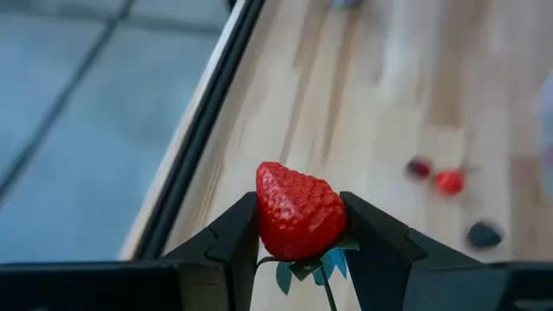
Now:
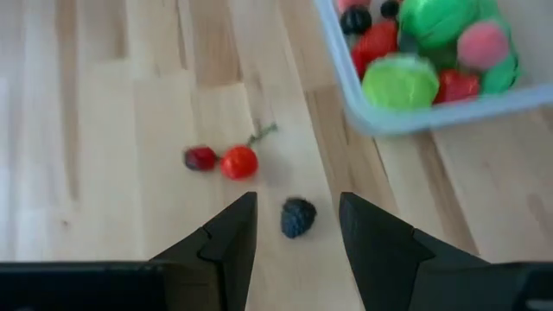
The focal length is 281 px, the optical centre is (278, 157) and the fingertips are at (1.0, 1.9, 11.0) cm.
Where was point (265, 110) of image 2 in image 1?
[473, 156]
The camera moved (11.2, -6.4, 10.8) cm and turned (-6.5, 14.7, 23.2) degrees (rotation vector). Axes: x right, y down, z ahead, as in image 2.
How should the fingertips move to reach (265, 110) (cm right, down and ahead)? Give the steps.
Match in image 1: (473, 156)
Lens distortion: small
With the camera's turn undone = (473, 156) rotated by (6.5, -14.7, -23.2) degrees = (365, 71)
Shift in x = 365 - 265 = 100 px
Pixels from centre = 365 - 278 = 87 px
Depth = (focal length × move right - pixels from centre × move ahead) / shift = (281 × 11.2 - 87 × 10.8) / 100 = (3147.2 - 939.6) / 100 = 2207.6 / 100 = 22.1 cm
Right of the camera = (x - centre x) × depth / focal length = (265 - 278) × 22.1 / 281 = -1.0 cm
Down from the camera = (y - centre y) × depth / focal length = (110 - 157) × 22.1 / 281 = -3.7 cm
From the fingertips = (right, down, depth) - fingertips = (-1.0, -3.7, 22.1) - (1.0, 1.9, 11.0) = (-2.0, -5.6, 11.1) cm
Between the fingers? no
